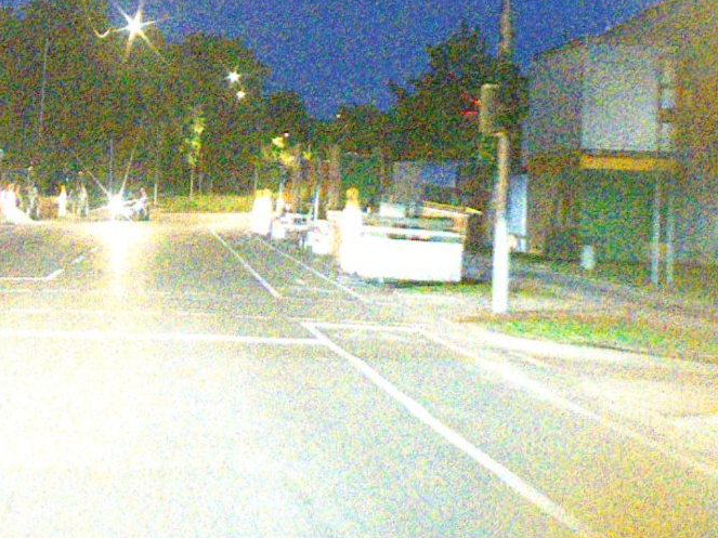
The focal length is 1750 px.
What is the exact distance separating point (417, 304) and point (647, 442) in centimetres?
1232

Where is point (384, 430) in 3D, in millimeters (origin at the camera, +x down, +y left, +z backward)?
(966, -154, -11134)

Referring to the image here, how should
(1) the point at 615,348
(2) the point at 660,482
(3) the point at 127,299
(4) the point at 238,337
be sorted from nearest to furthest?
(2) the point at 660,482 → (4) the point at 238,337 → (1) the point at 615,348 → (3) the point at 127,299

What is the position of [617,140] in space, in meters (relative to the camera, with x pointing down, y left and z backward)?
(-3.18, -6.59, -45.61)

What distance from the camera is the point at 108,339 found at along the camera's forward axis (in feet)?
53.8

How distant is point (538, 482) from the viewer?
938 centimetres

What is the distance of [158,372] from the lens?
44.9ft

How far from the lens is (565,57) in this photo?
155 ft

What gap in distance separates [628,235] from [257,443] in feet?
119

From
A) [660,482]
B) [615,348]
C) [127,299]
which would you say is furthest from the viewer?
[127,299]

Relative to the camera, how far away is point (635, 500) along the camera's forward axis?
9158 mm

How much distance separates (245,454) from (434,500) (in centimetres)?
164

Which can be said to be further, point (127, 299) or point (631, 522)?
point (127, 299)

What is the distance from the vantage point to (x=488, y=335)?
761 inches

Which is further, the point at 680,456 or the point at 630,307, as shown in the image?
the point at 630,307

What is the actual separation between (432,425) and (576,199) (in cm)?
3517

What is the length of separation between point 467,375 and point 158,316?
224 inches

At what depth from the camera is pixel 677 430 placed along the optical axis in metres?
12.0

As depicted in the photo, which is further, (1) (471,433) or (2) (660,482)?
(1) (471,433)

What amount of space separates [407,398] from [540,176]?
37.3 metres

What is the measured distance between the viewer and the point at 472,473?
376 inches

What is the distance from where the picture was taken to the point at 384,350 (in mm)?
16308

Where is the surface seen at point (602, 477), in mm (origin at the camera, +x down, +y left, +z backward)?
(1075, -1311, -9713)
